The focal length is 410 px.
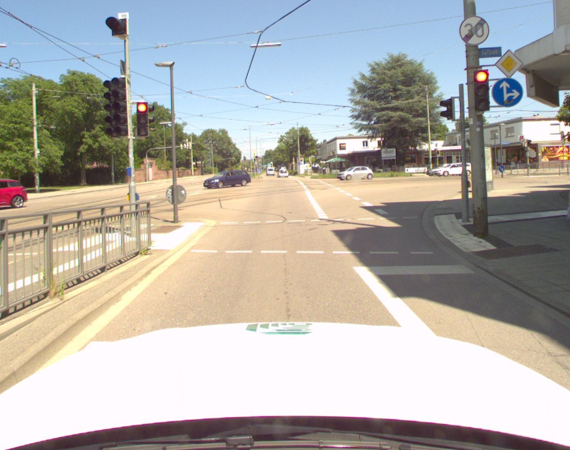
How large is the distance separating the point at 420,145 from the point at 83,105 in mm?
48116

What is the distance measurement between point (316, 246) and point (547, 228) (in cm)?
477

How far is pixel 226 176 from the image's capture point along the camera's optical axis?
35.0 metres

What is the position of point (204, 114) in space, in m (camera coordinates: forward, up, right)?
(27.17, 7.48, -5.55)

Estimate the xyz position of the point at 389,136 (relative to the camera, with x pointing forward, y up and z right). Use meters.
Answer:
(63.83, 13.95, 16.50)

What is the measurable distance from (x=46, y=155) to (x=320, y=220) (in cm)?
3646

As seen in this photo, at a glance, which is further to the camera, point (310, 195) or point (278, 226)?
point (310, 195)

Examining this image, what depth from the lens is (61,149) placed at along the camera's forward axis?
45.2 meters

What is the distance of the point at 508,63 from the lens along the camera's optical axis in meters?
7.96

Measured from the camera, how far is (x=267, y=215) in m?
13.3

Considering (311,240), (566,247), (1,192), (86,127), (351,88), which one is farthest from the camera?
(351,88)

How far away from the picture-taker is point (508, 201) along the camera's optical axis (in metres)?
14.0

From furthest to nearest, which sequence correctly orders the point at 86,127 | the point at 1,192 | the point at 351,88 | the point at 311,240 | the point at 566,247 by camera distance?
the point at 351,88, the point at 86,127, the point at 1,192, the point at 311,240, the point at 566,247

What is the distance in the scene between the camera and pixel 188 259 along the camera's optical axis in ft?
23.3

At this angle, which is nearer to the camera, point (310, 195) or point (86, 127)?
point (310, 195)

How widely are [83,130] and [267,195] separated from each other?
35.3m

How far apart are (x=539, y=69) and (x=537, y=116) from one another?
54.2 meters

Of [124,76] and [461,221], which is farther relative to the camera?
[461,221]

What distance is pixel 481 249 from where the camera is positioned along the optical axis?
749 centimetres

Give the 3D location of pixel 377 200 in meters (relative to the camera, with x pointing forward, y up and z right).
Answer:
(17.81, 1.09, 4.00)

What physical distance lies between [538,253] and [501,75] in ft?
12.5

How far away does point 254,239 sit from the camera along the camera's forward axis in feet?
29.7

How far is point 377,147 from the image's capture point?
249ft
